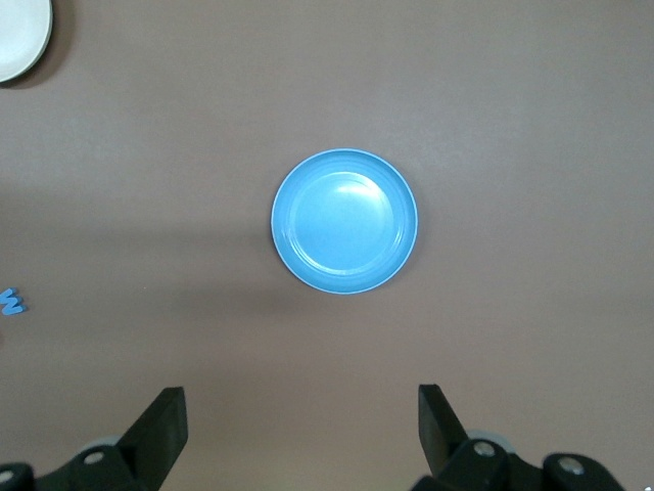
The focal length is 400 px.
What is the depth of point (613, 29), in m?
0.51
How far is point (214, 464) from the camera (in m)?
0.63
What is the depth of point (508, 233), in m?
0.55
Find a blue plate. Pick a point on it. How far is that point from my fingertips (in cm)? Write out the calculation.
Where the fingertips would meet: at (303, 391), depth ≈ 16.4 cm
Blue plate: at (344, 221), depth ≈ 55.2 cm
Forward = object depth − fingertip depth = 55.2 − 16.4 = 38.8 cm
Right of the fingertips ≈ 3.2 cm
Down from the fingertips ≈ -9.5 cm
Total distance = √(forward² + right² + down²) = √(38.8² + 3.2² + (-9.5)²) = 40.1 cm
